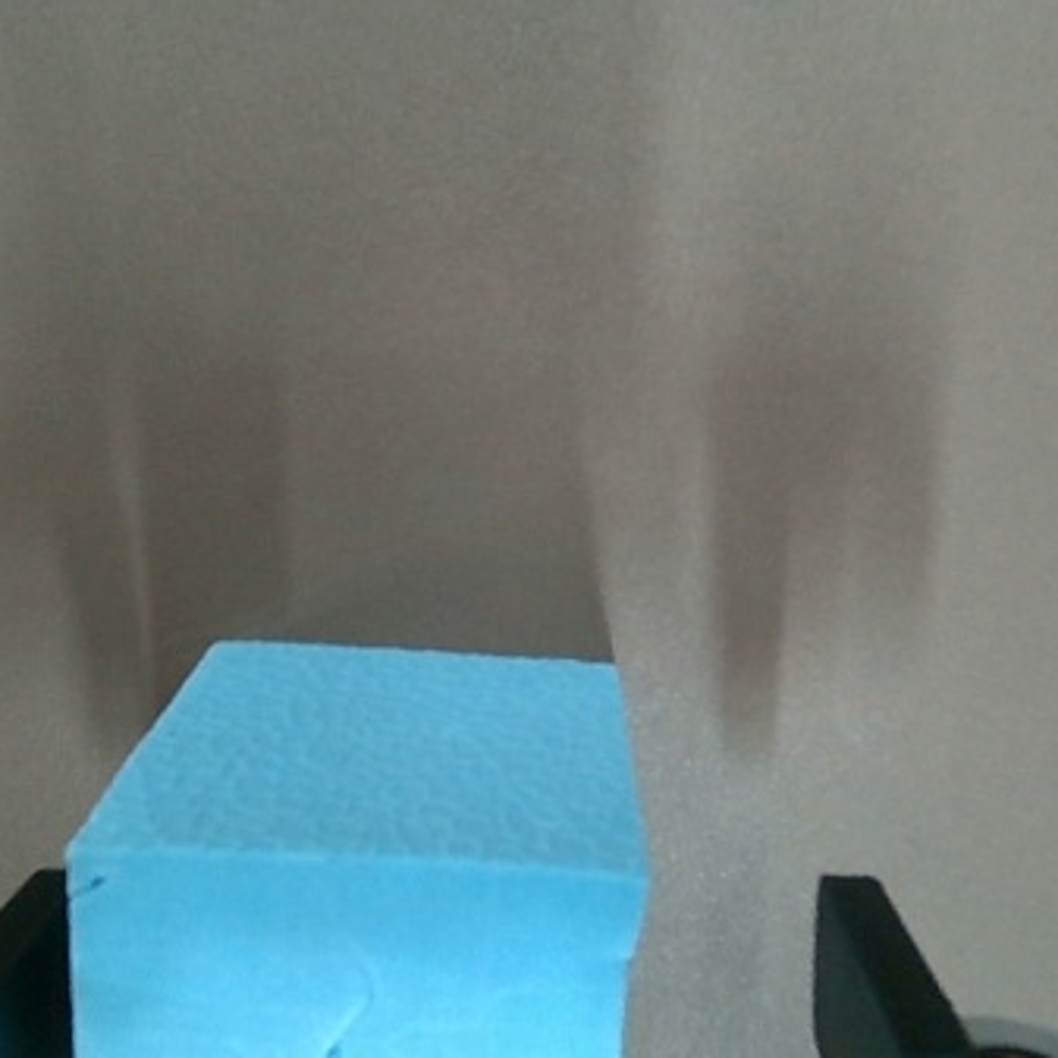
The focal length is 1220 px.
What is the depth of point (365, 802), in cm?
12.9
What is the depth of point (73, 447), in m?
0.171
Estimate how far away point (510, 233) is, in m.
0.166
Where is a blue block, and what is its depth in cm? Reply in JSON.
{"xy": [359, 880], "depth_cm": 11.8}
